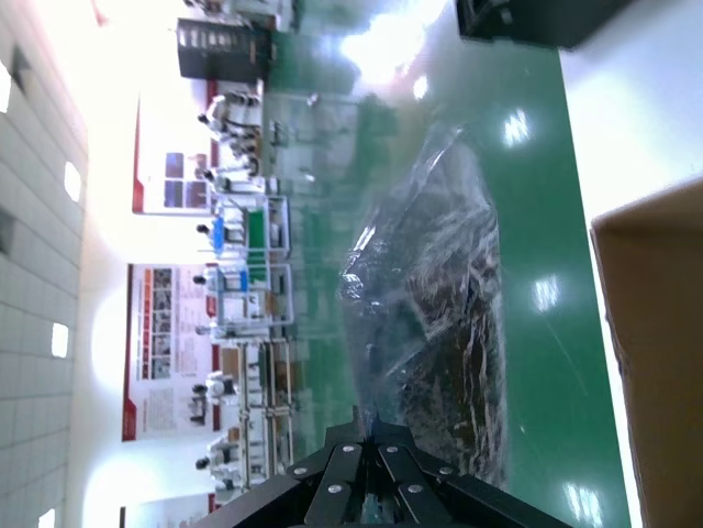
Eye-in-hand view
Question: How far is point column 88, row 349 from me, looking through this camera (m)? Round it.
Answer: about 6.78 m

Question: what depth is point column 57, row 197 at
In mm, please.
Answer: about 6284 mm

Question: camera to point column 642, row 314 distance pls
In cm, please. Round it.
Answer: about 33 cm

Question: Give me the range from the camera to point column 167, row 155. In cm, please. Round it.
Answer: about 754 cm

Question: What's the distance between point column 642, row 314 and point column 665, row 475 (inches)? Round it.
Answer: about 5 in

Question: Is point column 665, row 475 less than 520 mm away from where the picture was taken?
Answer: yep

